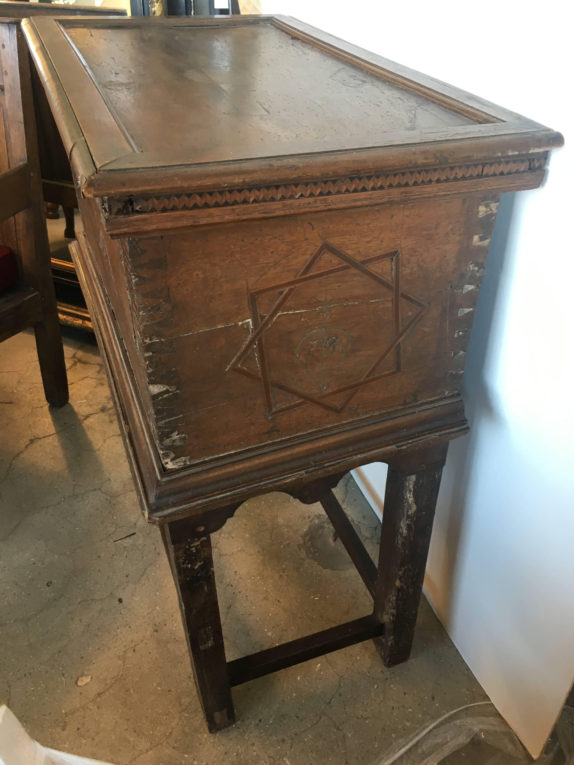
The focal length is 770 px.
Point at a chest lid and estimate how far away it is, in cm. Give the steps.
Location: (250, 104)
Opposite edges: (47, 89), (560, 138)
Span in pixels = √((560 − 47)² + (138 − 89)²) = 515 px
Real span ≈ 61.7 cm
Distance = focal length × real span / span in pixels = 770 × 61.7 / 515 = 92.3 cm
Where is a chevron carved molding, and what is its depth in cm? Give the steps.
Location: (321, 188)
Opposite edges: (106, 209), (544, 164)
Span in pixels = √((544 − 106)² + (209 − 164)²) = 440 px
Real span ≈ 44.7 cm
Distance = focal length × real span / span in pixels = 770 × 44.7 / 440 = 78.2 cm
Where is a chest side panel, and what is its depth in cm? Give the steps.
Location: (306, 321)
Opposite edges: (147, 367), (484, 263)
Span in pixels = √((484 − 147)² + (367 − 263)²) = 353 px
Real span ≈ 40.5 cm
Distance = focal length × real span / span in pixels = 770 × 40.5 / 353 = 88.3 cm
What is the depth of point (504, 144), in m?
0.828
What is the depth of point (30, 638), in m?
1.403
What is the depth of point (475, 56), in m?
0.986
